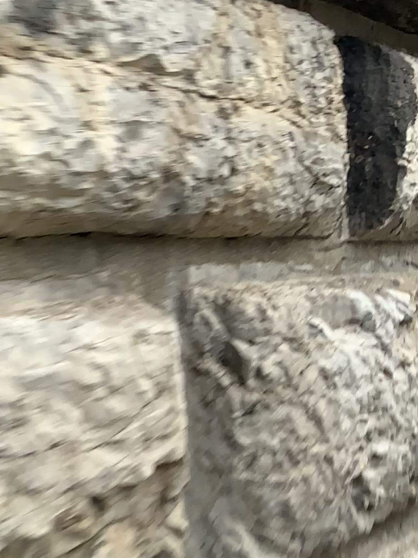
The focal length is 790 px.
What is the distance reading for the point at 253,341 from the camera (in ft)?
3.26

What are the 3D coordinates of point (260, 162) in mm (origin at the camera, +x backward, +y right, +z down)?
(-1014, 67, -150)

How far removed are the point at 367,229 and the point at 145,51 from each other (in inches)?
22.7

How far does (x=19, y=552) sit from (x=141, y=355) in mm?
221

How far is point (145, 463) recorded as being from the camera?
0.83 metres

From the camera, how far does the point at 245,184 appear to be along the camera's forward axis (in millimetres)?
1004

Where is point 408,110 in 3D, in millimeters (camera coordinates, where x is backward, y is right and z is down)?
(-1310, 337, -284)

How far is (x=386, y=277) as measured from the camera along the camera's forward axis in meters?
1.32

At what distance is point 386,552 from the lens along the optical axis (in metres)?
1.25

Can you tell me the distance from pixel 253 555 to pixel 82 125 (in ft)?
1.86

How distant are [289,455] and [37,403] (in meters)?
0.39

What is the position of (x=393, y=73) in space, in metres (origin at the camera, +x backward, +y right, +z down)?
(-1.28, 0.31, -0.34)

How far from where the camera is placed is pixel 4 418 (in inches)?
28.0

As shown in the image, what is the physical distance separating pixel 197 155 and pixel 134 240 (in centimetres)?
14

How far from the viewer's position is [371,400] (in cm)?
115

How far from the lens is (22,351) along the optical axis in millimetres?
731

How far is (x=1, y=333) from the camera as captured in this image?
0.73 metres
